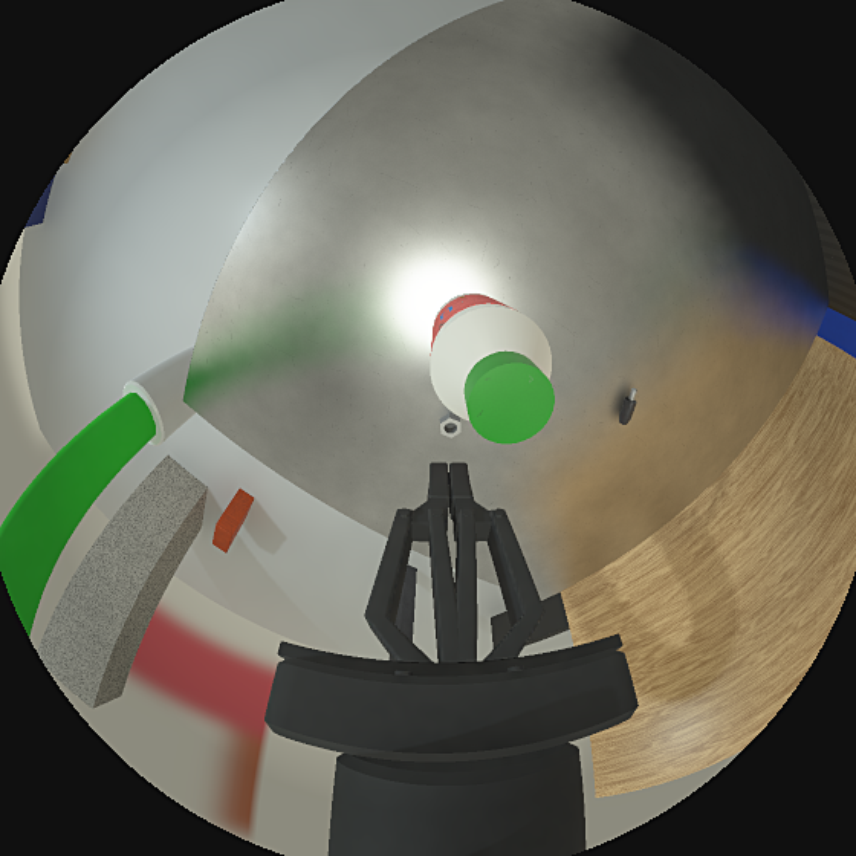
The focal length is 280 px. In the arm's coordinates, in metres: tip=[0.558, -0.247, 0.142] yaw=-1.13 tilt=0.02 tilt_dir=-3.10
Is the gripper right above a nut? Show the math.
Nut: at (450, 430)
Going straight down, the gripper lands at: (445, 420)
Offset right in the image ≈ 0.003 m
Offset up in the image ≈ -0.012 m
Image right, in the arm's axes = (cos(yaw), sin(yaw)) = (cos(-1.13), sin(-1.13)) = (0.427, -0.904)
Image up, in the arm's axes = (-sin(yaw), cos(yaw)) = (0.904, 0.427)
Move = offset right · image right + offset up · image up = 0.003 · (0.427, -0.904) + (-0.012) · (0.904, 0.427) = (-0.010, -0.008) m
New position = tip + move = (0.558, -0.247) + (-0.010, -0.008) = (0.548, -0.255) m
Distance to move = √((-0.010)² + (-0.008)²) = 0.013 m
Lined up (within 0.02 m)? 0.013 < 0.02, so yes
